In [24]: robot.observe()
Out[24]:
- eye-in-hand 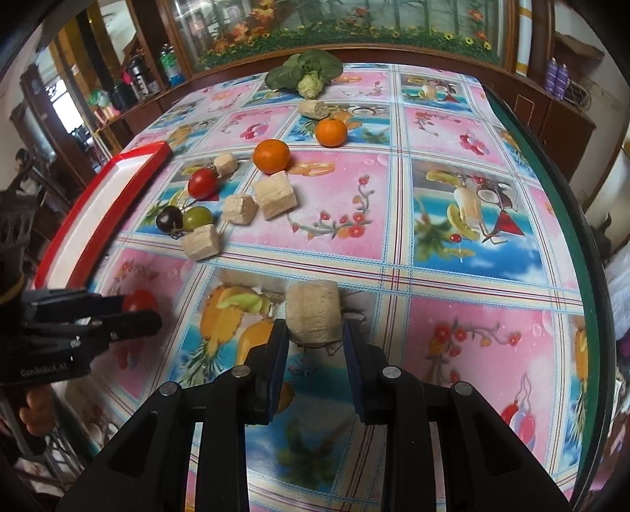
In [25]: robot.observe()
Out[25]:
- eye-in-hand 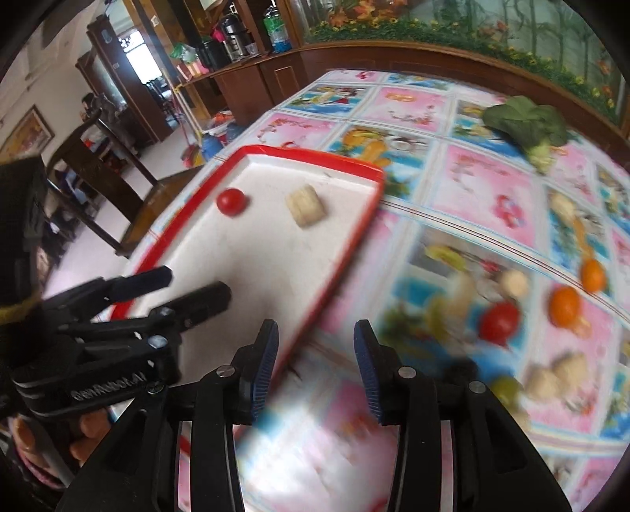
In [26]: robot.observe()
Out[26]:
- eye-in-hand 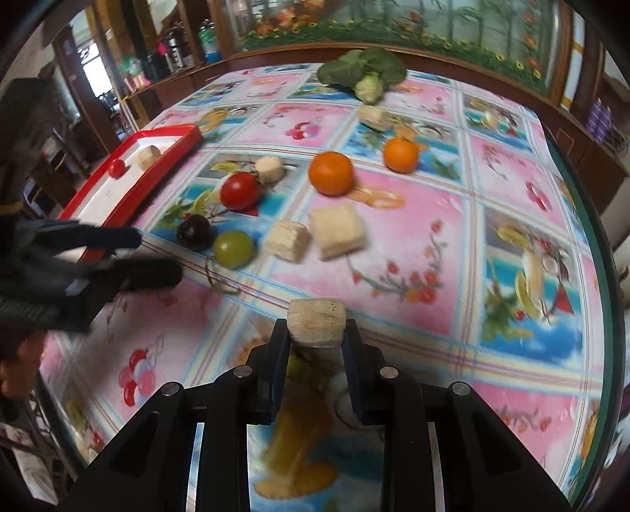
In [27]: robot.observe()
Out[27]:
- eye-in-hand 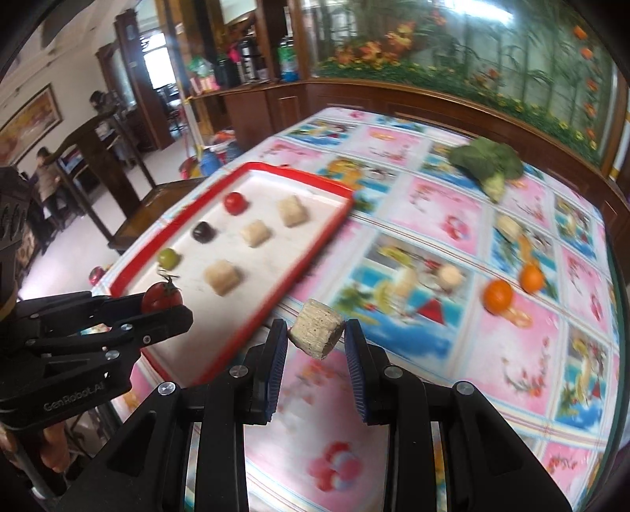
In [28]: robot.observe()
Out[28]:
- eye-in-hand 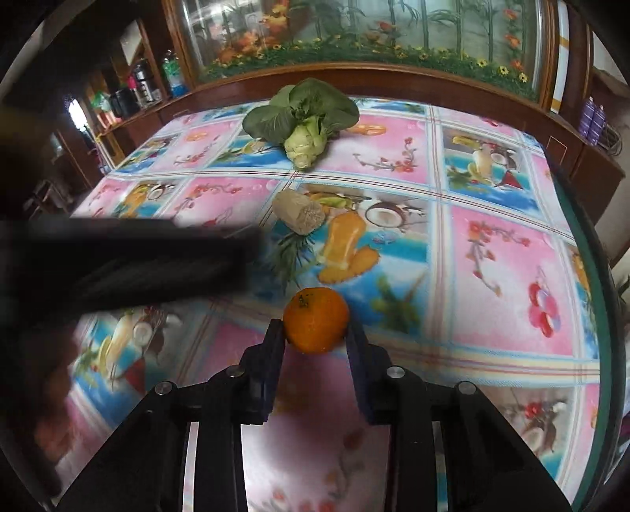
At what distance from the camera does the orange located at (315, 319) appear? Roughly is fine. 11 cm.
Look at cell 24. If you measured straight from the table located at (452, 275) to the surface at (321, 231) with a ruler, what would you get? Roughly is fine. 10 cm.
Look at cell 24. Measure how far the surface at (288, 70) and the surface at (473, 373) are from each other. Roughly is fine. 47 cm.
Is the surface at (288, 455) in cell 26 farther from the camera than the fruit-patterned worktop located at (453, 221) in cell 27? No.
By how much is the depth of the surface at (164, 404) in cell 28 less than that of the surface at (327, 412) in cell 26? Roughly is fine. 6 cm.
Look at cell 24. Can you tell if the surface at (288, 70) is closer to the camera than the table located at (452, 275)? No.
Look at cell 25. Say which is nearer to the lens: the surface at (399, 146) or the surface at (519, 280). The surface at (519, 280).
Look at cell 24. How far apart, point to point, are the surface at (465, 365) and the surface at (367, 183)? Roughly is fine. 16 cm.
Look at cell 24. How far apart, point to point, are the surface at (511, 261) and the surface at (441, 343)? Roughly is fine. 9 cm.
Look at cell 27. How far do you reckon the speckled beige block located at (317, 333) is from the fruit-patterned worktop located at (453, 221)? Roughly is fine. 26 cm.
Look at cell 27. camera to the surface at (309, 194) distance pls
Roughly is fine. 33 cm.
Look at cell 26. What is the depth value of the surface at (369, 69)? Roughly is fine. 26 cm.
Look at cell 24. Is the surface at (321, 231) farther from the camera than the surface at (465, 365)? Yes.
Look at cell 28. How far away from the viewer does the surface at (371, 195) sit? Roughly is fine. 20 cm.
